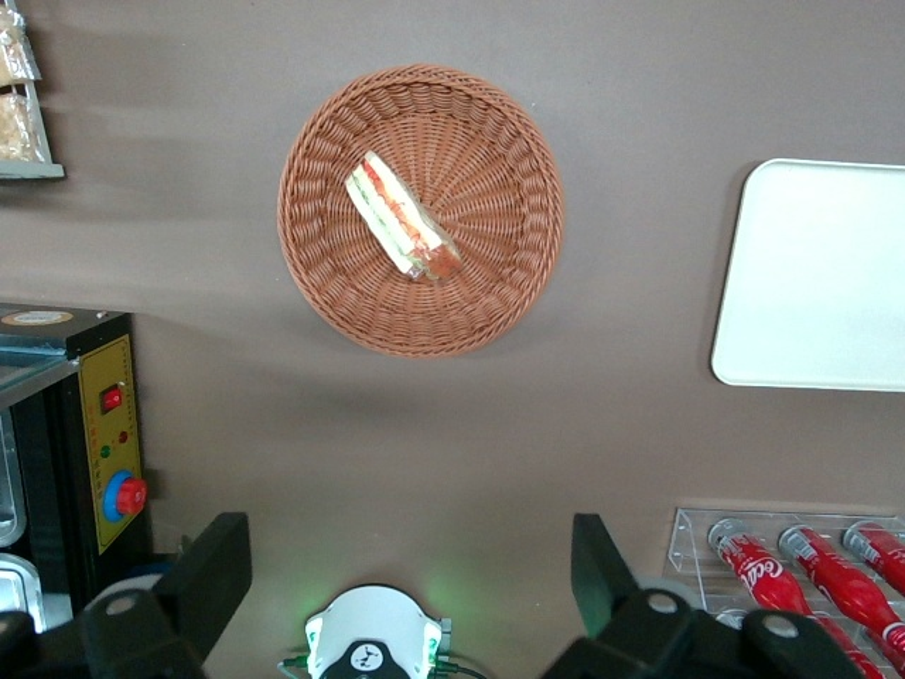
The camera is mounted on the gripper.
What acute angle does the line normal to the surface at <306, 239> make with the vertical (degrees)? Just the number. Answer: 57
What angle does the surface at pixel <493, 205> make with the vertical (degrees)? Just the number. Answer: 86
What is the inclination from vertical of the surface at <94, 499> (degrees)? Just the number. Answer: 8
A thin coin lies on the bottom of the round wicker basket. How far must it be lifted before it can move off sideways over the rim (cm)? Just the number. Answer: 4.7
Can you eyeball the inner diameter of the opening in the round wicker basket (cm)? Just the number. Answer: 27.6
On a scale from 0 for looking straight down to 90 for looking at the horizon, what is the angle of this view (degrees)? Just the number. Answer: 15
